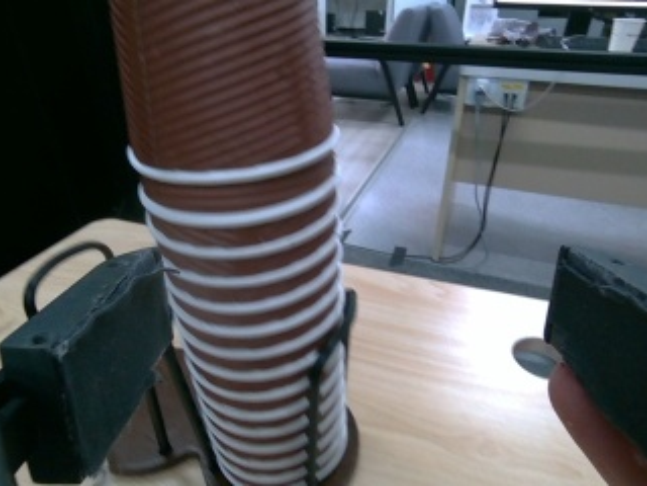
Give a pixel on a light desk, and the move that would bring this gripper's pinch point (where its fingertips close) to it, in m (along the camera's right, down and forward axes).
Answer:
(601, 152), offset (0.824, -0.276, 1.201)

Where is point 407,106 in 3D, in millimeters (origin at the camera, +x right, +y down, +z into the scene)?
(681, -1110, 3574)

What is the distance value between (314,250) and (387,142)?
276.2 centimetres

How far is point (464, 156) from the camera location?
1.45 meters

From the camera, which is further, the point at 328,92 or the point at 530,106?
the point at 530,106

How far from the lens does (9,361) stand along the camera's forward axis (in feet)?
0.20

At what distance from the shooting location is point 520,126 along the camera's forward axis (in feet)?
4.42

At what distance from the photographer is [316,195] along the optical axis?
0.17 m

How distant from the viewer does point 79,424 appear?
6.4 cm

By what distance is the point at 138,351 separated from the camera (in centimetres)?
8.2

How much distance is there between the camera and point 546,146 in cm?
135.1

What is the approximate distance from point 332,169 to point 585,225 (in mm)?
2050

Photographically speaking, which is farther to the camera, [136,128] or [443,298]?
[443,298]

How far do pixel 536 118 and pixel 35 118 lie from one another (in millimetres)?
1390

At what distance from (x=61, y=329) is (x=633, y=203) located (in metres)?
1.64

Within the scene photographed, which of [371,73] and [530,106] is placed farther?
[371,73]

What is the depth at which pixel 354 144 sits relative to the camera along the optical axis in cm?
281.5

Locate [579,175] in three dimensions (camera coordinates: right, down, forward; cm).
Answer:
(79.6, -21.1, 136.6)
